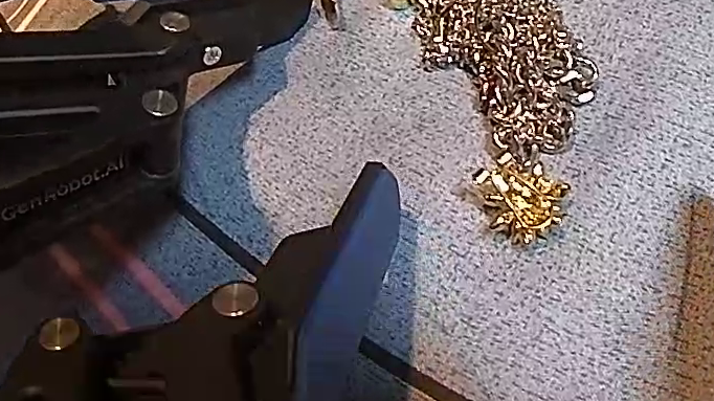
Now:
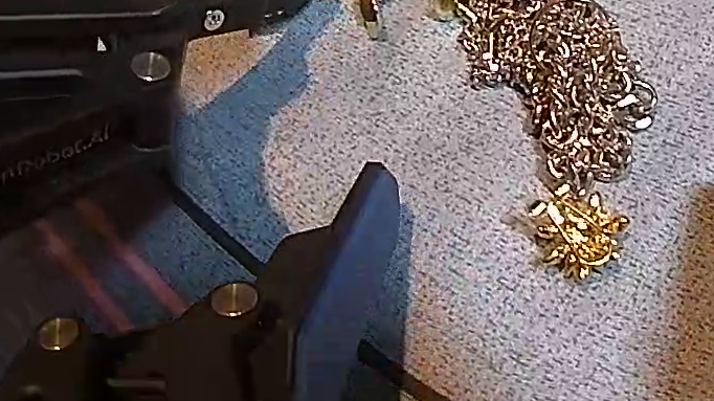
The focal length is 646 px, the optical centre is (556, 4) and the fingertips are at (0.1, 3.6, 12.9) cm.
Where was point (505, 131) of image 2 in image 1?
[455, 109]
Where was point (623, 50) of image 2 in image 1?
[565, 29]
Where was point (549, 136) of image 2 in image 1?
[495, 111]
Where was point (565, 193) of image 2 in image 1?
[508, 161]
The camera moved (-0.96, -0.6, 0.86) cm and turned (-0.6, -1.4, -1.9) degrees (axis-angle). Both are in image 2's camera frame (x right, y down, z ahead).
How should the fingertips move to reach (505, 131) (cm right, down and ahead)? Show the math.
In image 1: (455, 109)
Lens distortion: small
With the camera's turn undone = (455, 109) rotated by (0.6, 1.4, 1.9) degrees = (468, 99)
Disparity in x = 468 - 505 = -37 px
Pixels from centre = 468 - 556 = -88 px
Depth = (focal length · move right - pixels from centre · move ahead) / disparity = (646 · (-0.96) - (-88) · 0.86) / (-37) = (-620.16 - (-75.68)) / (-37) = -544.48 / (-37) = 14.7 cm
Right of the camera = (x - centre x) · depth / focal length = (505 - 556) · 14.7 / 646 = -1.2 cm
Down from the camera = (y - centre y) · depth / focal length = (131 - 4) · 14.7 / 646 = 2.9 cm
From the fingertips = (right, down, depth) - fingertips = (-1.2, 2.9, 14.7) - (0.1, 3.6, 12.9) = (-1.3, -0.7, 1.8) cm
Would the fingertips close on that exact spot? no
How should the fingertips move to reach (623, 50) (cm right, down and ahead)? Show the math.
In image 1: (565, 29)
Lens distortion: small
With the camera's turn undone = (565, 29) rotated by (0.6, 1.4, 1.9) degrees = (580, 23)
Disparity in x = 580 - 623 = -43 px
Pixels from centre = 580 - 556 = 24 px
Depth = (focal length · move right - pixels from centre · move ahead) / disparity = (646 · (-0.96) - 24 · 0.86) / (-43) = (-620.16 - 20.64) / (-43) = -640.8 / (-43) = 14.9 cm
Right of the camera = (x - centre x) · depth / focal length = (623 - 556) · 14.9 / 646 = 1.5 cm
Down from the camera = (y - centre y) · depth / focal length = (50 - 4) · 14.9 / 646 = 1.1 cm
From the fingertips = (right, down, depth) - fingertips = (1.5, 1.1, 14.9) - (0.1, 3.6, 12.9) = (1.4, -2.5, 2.0) cm
Would the fingertips close on that exact spot? no
